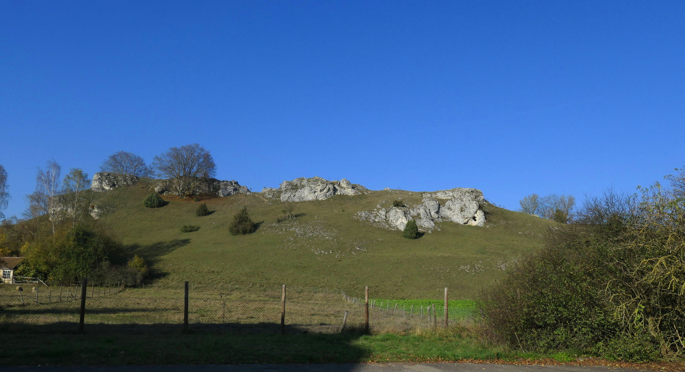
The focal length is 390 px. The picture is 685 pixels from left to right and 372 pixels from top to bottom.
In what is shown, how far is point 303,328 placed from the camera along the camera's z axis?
14.7 metres

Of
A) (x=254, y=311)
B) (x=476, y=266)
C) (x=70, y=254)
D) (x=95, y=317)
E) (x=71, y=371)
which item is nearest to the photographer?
(x=71, y=371)

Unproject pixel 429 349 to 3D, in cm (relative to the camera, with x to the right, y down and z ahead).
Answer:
(247, 461, 1109)

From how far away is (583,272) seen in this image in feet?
34.0

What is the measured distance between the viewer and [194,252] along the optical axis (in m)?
60.5

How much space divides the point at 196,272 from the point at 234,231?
1964 centimetres

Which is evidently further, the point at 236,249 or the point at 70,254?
the point at 236,249

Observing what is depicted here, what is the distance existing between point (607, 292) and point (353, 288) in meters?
38.3

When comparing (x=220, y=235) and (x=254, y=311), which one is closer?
(x=254, y=311)

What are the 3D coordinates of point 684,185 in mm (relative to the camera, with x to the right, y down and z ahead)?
(8505, -21, 9750)

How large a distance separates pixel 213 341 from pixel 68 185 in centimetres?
6048

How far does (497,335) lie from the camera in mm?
11438

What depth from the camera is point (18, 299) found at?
24781 millimetres

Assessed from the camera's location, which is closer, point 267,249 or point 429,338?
point 429,338

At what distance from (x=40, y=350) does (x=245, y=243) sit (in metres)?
57.2

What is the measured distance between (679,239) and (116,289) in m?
45.2

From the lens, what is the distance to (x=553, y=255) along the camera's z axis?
11.8 m

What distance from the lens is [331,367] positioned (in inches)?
362

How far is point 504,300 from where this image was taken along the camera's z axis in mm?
11398

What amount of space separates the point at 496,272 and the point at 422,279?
10.7m

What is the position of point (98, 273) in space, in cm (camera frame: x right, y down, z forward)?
(-2730, 976, 4388)

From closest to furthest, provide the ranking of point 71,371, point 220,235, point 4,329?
point 71,371 < point 4,329 < point 220,235

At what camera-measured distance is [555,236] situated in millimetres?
18703
